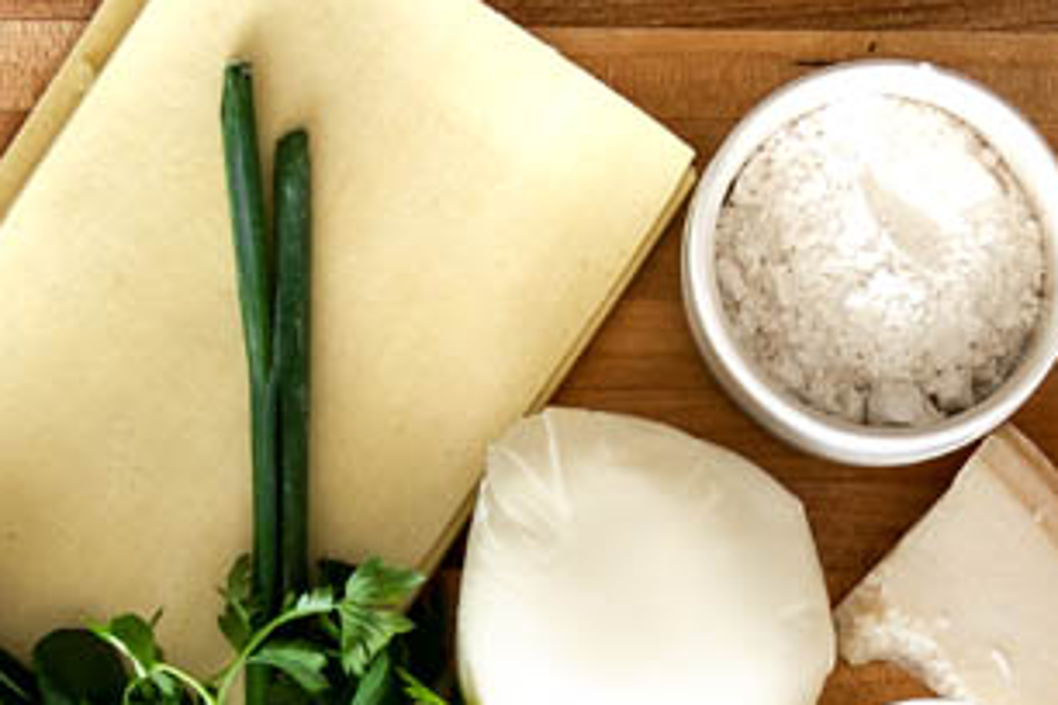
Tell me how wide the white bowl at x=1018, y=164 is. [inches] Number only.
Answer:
3.6
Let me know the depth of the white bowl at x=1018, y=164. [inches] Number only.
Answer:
22.9
